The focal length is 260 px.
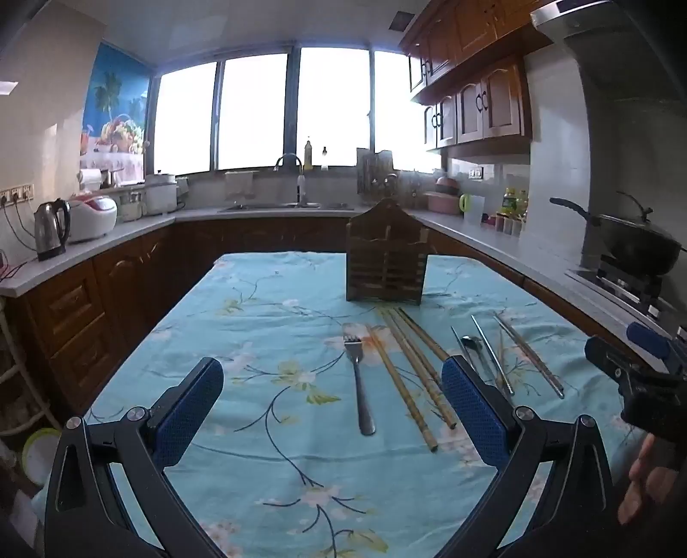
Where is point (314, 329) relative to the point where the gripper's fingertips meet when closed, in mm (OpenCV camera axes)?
(-24, 35, 253)

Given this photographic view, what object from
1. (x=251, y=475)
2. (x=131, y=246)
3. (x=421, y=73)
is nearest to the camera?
(x=251, y=475)

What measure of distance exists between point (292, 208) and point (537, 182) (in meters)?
1.272

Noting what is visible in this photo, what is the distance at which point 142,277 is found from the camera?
106.9 cm

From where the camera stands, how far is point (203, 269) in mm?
1472

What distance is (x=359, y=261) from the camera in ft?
1.502

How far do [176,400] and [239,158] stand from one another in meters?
2.245

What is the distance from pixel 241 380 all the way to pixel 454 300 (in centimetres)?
41.0

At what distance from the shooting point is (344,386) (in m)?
0.273

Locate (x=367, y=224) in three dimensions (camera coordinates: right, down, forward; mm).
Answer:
(70, -109, 490)

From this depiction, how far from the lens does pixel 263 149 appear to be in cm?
191.2

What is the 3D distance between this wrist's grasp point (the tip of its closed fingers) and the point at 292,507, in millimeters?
133

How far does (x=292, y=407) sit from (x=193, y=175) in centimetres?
212.5

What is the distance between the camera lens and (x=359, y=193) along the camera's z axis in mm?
1849

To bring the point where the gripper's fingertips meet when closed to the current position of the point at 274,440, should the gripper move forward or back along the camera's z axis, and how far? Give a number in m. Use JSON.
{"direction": "forward", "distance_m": 0.070}

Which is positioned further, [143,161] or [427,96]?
[143,161]

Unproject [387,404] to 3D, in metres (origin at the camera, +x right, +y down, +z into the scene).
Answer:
(0.058, 0.125, 0.246)

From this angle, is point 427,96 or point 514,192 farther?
point 427,96

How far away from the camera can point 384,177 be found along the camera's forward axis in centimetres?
168.2

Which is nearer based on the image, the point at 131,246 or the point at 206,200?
the point at 131,246

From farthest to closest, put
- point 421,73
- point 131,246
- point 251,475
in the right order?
point 421,73, point 131,246, point 251,475

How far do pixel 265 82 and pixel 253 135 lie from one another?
50.6 cm

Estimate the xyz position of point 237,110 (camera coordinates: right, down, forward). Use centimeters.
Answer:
(-77.8, -144.0, 177.7)

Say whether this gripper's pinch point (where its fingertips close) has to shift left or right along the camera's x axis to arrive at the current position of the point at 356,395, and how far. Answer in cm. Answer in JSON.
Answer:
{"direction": "right", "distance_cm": 2.7}

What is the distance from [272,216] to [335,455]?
52.93 inches

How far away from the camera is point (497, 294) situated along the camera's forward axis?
0.510 meters

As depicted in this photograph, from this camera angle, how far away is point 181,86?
1610 millimetres
